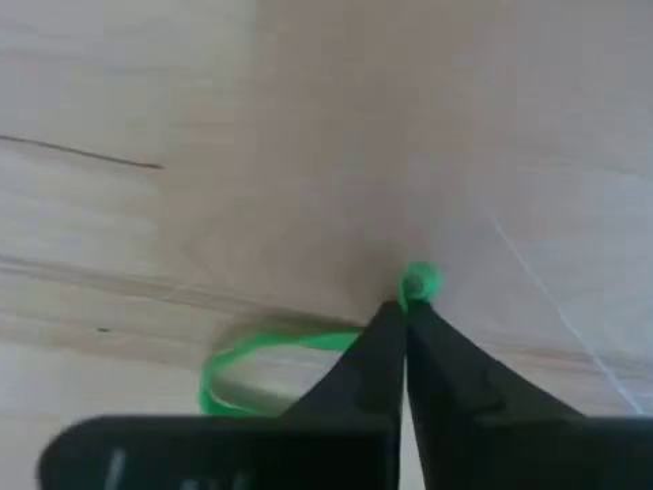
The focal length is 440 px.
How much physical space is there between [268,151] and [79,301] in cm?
5.0

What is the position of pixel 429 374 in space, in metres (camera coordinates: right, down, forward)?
(0.018, 0.023, 0.077)

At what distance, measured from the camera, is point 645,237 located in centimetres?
8.5

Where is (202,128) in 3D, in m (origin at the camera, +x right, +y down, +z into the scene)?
(-0.021, -0.020, 0.078)

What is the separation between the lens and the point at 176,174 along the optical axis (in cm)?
8.1

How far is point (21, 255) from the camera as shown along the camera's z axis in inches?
3.47

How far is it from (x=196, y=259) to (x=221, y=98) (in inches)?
1.22

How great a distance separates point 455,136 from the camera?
0.254 ft

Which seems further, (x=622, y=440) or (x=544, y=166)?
(x=544, y=166)

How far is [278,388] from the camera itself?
0.344 ft

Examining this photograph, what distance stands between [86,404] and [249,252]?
0.055 meters

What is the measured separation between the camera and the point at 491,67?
7.2cm

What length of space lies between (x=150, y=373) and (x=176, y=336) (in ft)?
0.039

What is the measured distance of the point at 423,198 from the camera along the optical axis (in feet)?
0.269

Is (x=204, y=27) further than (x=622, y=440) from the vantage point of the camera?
Yes

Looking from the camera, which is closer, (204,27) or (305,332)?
(204,27)

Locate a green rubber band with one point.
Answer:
(256,357)

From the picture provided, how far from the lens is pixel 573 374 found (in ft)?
0.325
